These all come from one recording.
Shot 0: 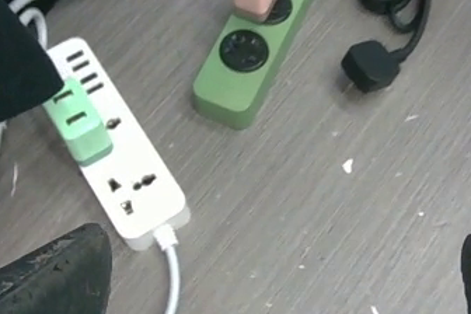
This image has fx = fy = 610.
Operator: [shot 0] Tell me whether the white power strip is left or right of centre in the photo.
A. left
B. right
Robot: A
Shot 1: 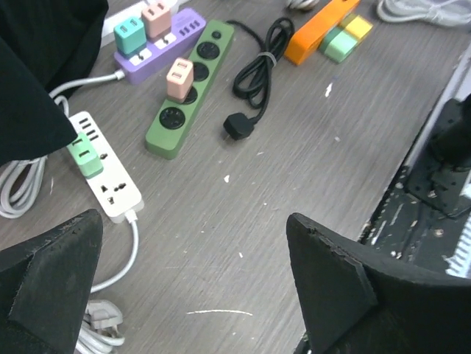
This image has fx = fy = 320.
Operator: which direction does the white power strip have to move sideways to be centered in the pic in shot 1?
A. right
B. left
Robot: A
